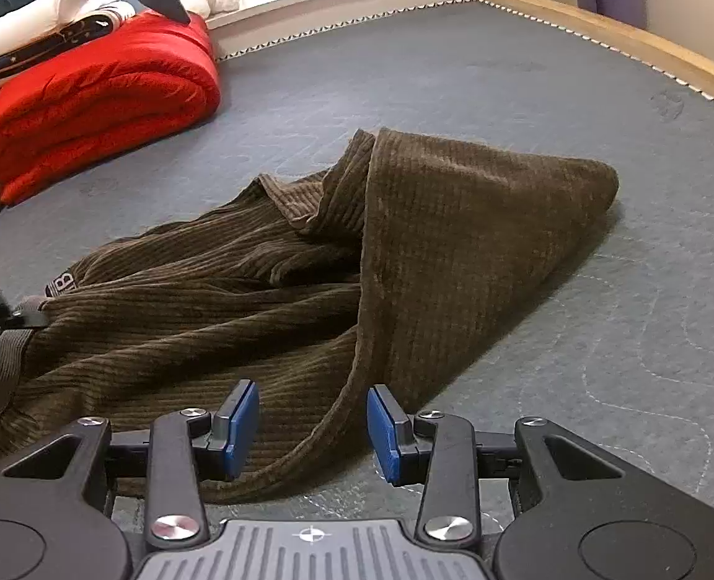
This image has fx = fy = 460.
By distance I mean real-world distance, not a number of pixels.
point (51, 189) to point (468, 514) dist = 117.7 centimetres.
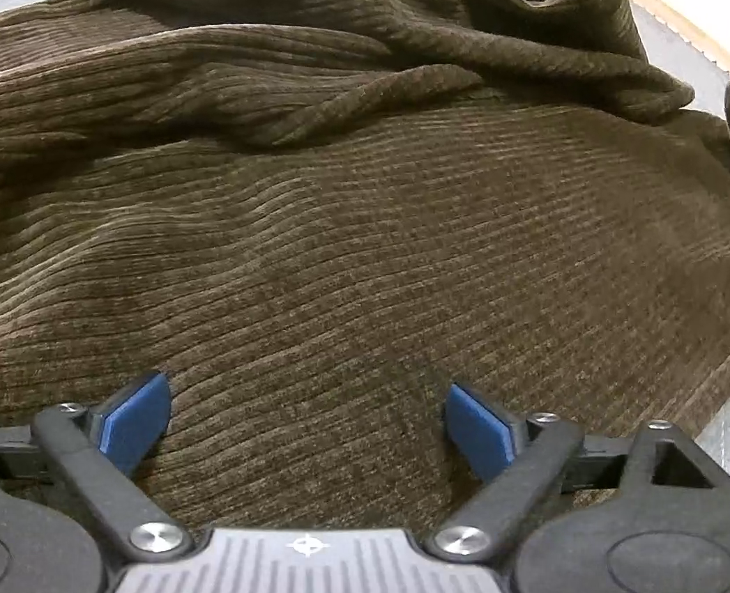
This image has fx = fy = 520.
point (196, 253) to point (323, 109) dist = 9.0 centimetres.
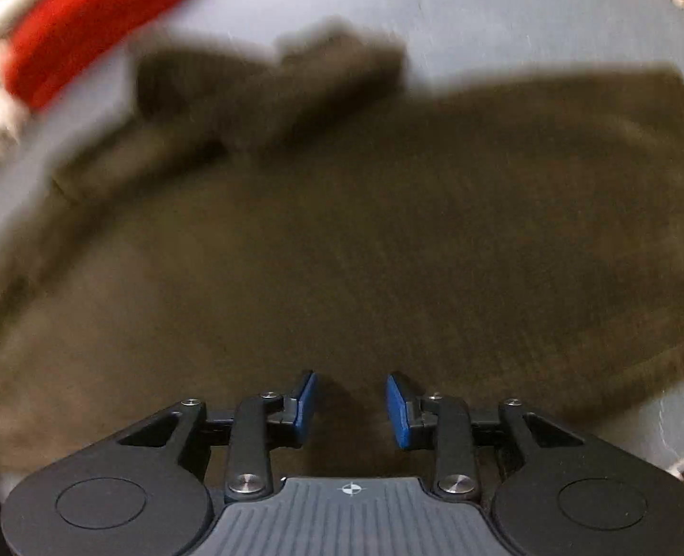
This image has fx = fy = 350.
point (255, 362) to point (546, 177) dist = 19.9 centimetres.
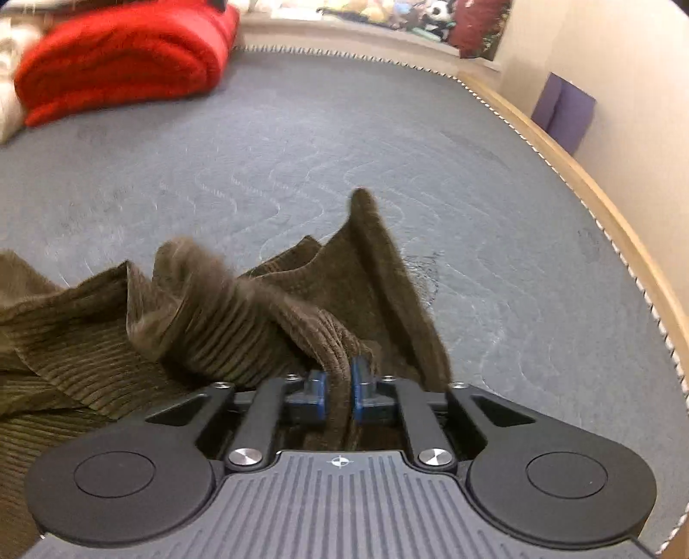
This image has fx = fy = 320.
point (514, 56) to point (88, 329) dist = 163.1 centimetres.
